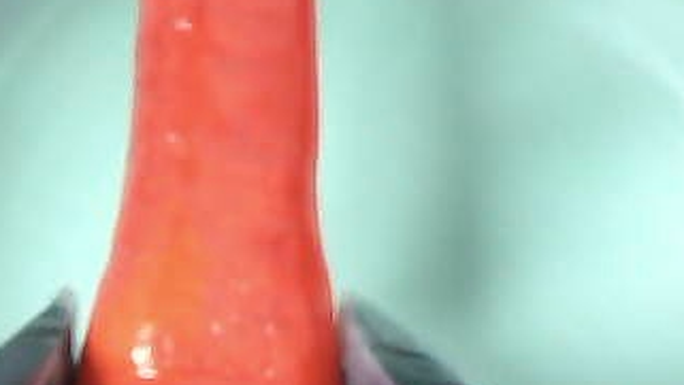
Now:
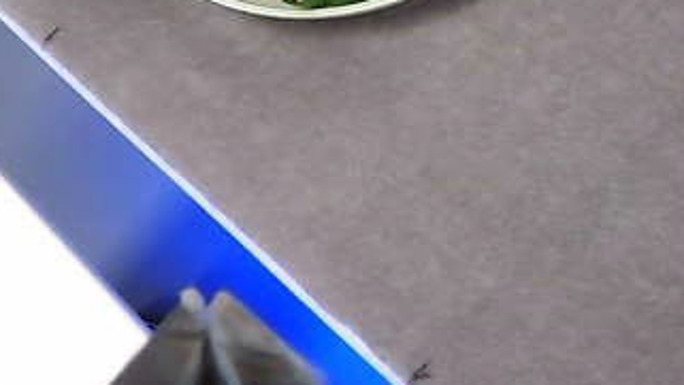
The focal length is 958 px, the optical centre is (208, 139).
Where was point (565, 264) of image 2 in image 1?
out of view
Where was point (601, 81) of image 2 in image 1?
out of view
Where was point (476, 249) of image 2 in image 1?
out of view
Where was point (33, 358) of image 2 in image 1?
out of view
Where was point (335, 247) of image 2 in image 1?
out of view
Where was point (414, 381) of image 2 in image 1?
out of view
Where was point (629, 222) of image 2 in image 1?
out of view
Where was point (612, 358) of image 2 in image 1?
out of view
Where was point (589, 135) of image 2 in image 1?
out of view
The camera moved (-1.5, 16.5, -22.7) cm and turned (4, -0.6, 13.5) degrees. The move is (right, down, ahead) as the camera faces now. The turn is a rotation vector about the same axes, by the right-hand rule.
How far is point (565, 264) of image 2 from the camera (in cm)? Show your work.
Match in image 1: out of view, so can't triangulate
Depth ≈ 34.0 cm
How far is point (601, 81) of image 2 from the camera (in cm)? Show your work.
Match in image 1: out of view, so can't triangulate
Depth ≈ 36.0 cm
